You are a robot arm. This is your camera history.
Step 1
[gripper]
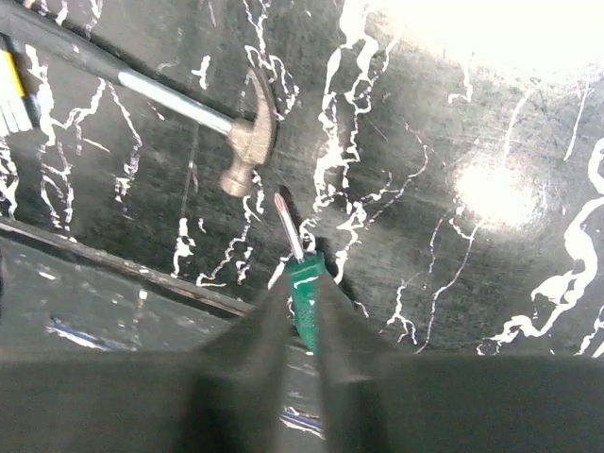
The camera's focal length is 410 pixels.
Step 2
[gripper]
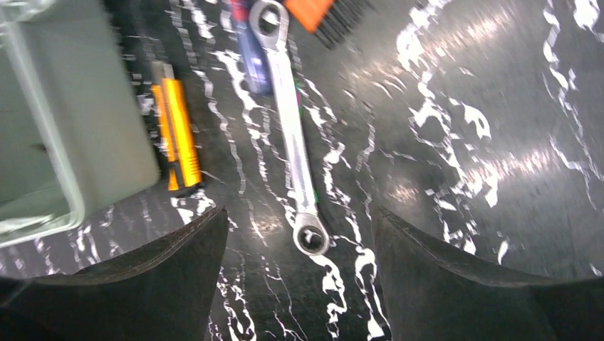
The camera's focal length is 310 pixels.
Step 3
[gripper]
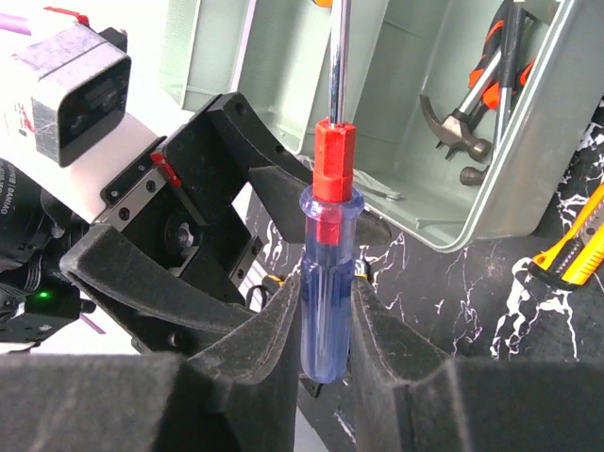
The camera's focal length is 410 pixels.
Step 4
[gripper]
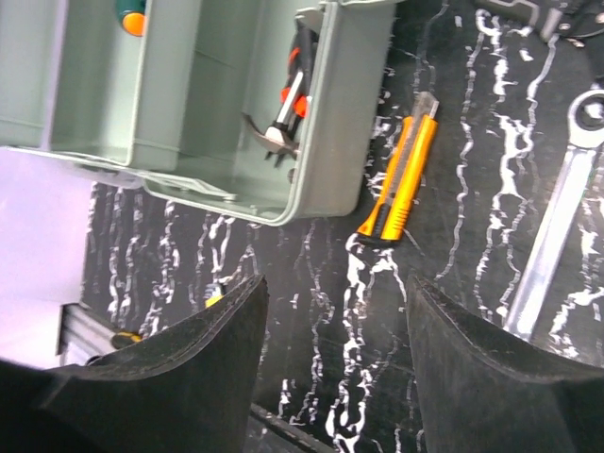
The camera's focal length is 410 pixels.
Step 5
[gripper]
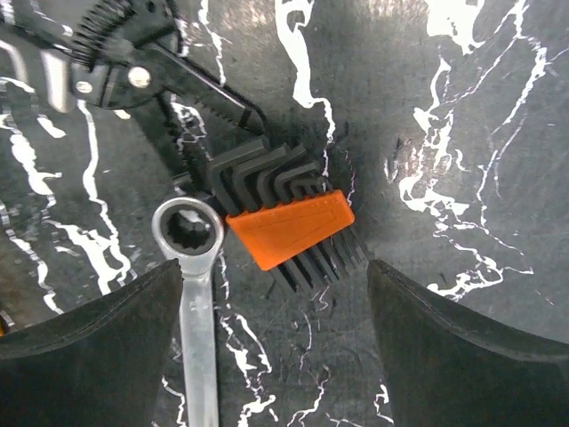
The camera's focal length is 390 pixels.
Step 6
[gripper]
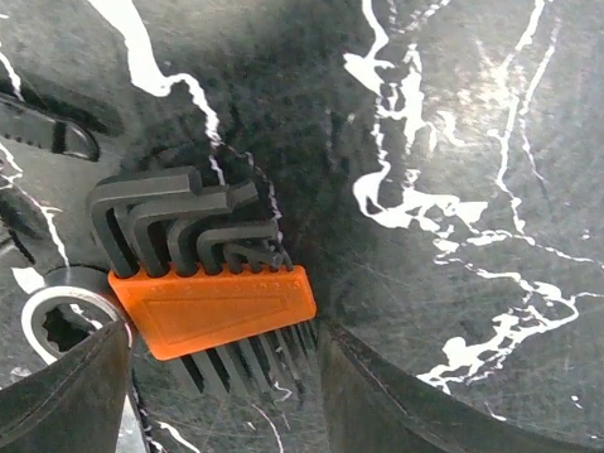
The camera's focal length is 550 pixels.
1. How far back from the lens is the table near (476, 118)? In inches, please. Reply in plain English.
Judging by eye, the table near (476, 118) is 5.0 in from the camera.
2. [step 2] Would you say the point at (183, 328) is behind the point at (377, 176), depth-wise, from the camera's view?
no
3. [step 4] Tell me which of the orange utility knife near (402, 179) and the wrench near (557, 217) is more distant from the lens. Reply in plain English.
Measured from the camera, the farther of the orange utility knife near (402, 179) and the wrench near (557, 217) is the orange utility knife.
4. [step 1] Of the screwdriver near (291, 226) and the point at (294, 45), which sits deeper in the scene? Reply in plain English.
Comparing the point at (294, 45) and the screwdriver near (291, 226), the more distant object is the screwdriver near (291, 226).
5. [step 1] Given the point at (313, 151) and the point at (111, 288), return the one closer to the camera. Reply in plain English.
Of the point at (313, 151) and the point at (111, 288), the shallower in depth is the point at (313, 151).
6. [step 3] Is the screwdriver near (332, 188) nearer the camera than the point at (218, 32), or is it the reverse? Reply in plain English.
Between the point at (218, 32) and the screwdriver near (332, 188), the nearer to the camera turns out to be the screwdriver near (332, 188).
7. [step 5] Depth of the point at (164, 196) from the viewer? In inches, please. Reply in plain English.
Measured from the camera, the point at (164, 196) is 6.9 in away.
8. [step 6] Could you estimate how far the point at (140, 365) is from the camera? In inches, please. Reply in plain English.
The point at (140, 365) appears at a camera distance of 6.5 in.
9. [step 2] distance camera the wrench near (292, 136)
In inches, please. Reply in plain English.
Seen from the camera, the wrench near (292, 136) lies at a depth of 11.2 in.
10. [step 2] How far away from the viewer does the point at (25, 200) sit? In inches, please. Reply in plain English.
In camera coordinates, the point at (25, 200) has a depth of 14.9 in.
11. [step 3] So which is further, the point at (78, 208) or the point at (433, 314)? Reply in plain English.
Measured from the camera, the farther of the point at (78, 208) and the point at (433, 314) is the point at (433, 314).
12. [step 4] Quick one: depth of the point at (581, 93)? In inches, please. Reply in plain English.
Relative to the camera, the point at (581, 93) sits at a depth of 10.9 in.
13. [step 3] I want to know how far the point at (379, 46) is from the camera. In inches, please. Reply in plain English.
The point at (379, 46) sits 15.5 in from the camera.
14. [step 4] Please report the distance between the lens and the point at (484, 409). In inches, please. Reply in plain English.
The range from the camera to the point at (484, 409) is 2.6 in.
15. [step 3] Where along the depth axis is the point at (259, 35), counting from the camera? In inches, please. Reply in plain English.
The range from the camera to the point at (259, 35) is 16.6 in.
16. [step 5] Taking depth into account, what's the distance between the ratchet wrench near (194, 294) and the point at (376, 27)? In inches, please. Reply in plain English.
The real-world distance between the ratchet wrench near (194, 294) and the point at (376, 27) is approximately 5.5 in.
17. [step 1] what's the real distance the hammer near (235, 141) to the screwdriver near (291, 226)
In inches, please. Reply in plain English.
A string stretched from the hammer near (235, 141) to the screwdriver near (291, 226) would measure 2.3 in.
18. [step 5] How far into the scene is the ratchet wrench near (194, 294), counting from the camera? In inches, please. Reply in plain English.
The distance from the camera to the ratchet wrench near (194, 294) is 7.3 in.
